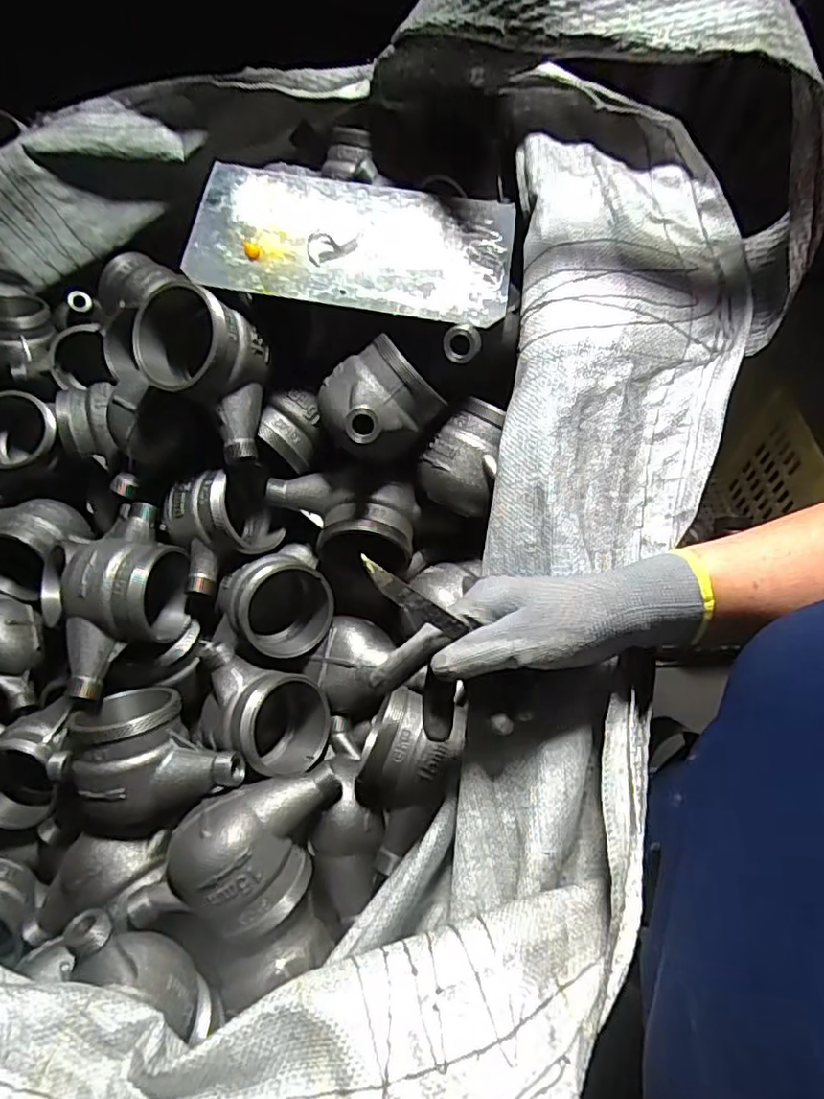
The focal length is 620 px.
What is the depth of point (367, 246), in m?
0.459
